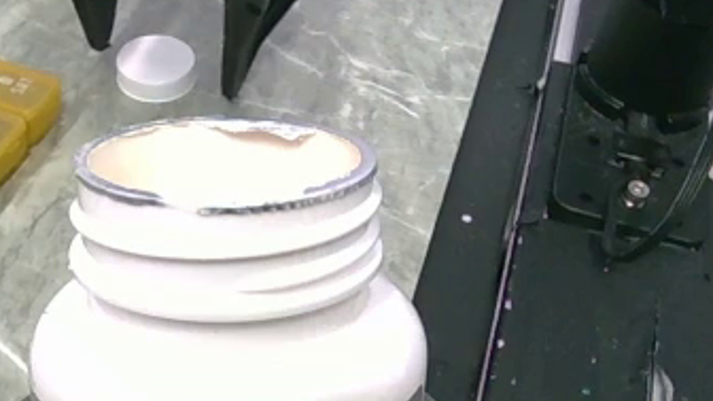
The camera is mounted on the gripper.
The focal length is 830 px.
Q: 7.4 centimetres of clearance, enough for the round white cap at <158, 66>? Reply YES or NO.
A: YES
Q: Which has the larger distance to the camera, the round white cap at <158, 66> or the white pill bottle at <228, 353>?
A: The round white cap
